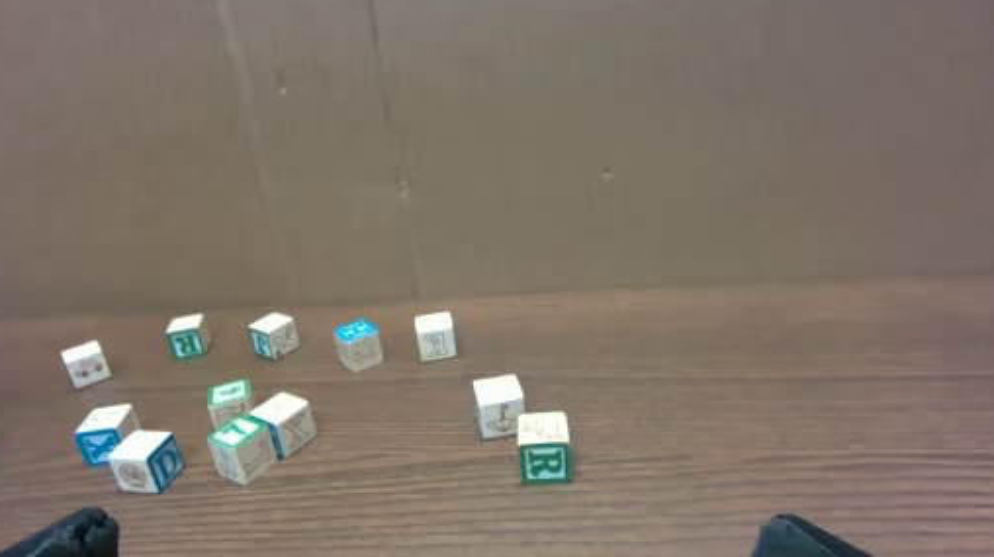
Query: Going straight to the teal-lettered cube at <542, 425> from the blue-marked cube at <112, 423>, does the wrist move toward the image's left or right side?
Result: right
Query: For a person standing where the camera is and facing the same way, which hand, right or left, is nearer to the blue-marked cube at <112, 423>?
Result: left
